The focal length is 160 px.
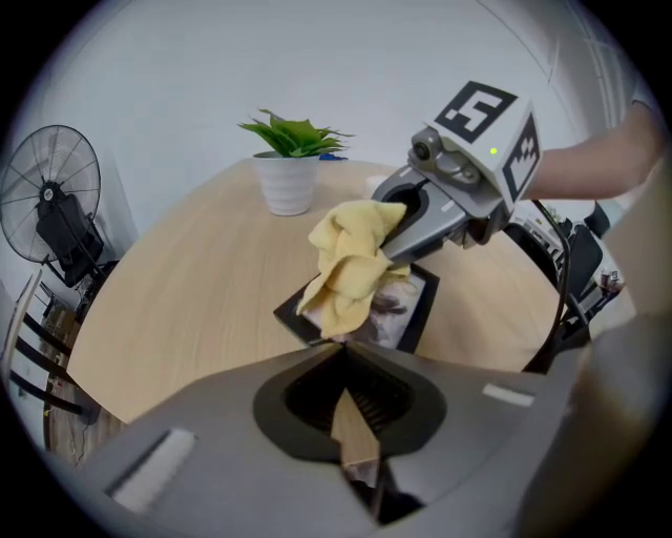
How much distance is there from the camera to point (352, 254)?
0.352 ft

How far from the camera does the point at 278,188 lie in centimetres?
21.6

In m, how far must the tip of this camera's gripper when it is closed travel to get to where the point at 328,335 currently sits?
0.016

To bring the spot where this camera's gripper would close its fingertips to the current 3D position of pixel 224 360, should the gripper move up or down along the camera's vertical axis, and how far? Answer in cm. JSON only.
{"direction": "down", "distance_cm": 1.8}

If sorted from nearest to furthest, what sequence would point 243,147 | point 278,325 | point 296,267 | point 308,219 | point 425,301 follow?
1. point 278,325
2. point 425,301
3. point 296,267
4. point 308,219
5. point 243,147

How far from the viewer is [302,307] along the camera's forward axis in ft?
0.390

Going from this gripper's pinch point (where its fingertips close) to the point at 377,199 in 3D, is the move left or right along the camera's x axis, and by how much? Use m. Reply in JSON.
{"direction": "right", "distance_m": 0.034}

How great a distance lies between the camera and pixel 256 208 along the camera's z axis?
26.9cm

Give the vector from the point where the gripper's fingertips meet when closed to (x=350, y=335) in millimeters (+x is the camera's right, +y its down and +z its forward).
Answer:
(2, -1, 9)

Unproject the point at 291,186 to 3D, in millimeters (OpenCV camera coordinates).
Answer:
(-69, -124, 216)

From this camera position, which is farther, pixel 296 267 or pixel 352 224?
pixel 296 267

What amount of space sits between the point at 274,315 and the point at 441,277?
206 millimetres

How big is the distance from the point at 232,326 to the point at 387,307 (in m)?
0.141

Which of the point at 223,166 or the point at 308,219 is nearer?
the point at 308,219

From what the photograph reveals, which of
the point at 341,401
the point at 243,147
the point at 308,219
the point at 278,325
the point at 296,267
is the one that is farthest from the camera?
the point at 243,147

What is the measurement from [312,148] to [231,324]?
9.28 inches

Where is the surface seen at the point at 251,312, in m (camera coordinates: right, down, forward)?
(-0.078, 0.039, 0.130)

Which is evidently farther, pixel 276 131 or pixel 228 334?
pixel 276 131

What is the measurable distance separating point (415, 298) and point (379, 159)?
89.2cm

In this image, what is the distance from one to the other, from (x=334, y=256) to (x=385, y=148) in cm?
91.3

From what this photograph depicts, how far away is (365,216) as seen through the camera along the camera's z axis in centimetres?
11.4

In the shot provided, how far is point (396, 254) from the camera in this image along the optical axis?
124mm

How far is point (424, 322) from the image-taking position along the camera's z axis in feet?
0.440

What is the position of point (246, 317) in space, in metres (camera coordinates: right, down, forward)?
(-0.082, 0.044, 0.126)

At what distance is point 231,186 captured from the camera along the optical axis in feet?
1.159

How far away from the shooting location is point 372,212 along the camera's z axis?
0.115 m

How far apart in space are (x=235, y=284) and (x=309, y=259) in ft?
0.287
